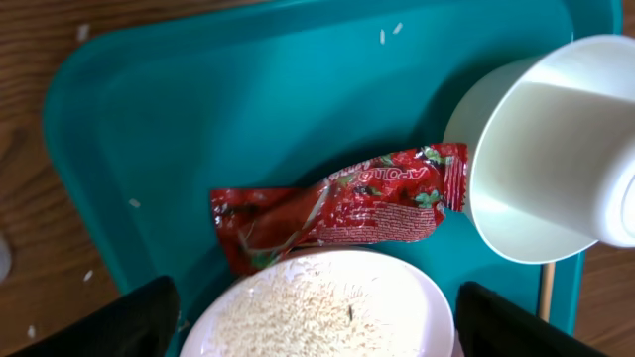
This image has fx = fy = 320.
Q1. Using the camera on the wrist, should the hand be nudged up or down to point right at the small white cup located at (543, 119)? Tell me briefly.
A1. The gripper should go up.

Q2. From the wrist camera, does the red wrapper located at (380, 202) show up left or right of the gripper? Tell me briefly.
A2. Right, no doubt.

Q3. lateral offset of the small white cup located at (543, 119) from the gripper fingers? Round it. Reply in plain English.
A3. 10 cm to the right to line up with the small white cup located at (543, 119).

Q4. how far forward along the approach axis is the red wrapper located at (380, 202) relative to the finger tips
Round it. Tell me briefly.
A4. 8 cm or so.

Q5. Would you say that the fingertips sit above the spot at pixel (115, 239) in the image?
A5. No.

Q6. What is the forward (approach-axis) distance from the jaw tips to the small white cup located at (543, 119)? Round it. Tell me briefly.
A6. Roughly 7 cm.

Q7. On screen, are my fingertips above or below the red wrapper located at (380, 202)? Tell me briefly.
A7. In the photo, the fingertips are below the red wrapper located at (380, 202).

